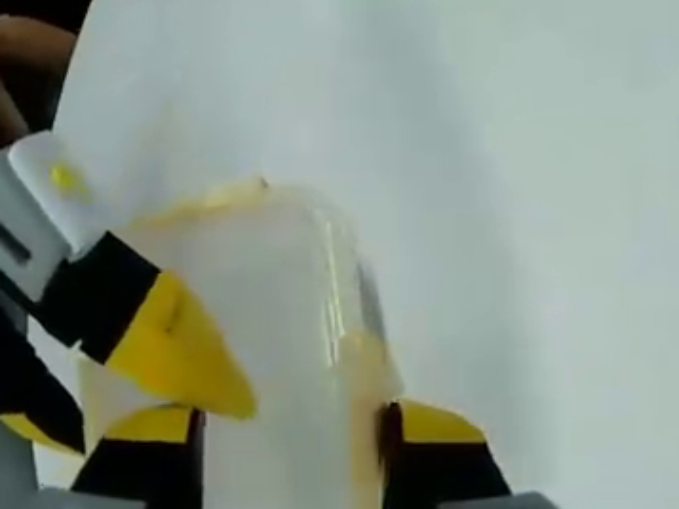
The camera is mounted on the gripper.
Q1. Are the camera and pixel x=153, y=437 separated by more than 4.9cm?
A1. Yep

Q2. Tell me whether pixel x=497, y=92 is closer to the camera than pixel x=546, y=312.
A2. Nope

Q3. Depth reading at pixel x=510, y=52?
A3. About 21.4cm

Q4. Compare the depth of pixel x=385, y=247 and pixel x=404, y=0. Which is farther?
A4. Pixel x=404, y=0

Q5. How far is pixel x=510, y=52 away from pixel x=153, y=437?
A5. About 26.5cm

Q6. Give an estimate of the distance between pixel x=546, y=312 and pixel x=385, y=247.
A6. About 8.9cm

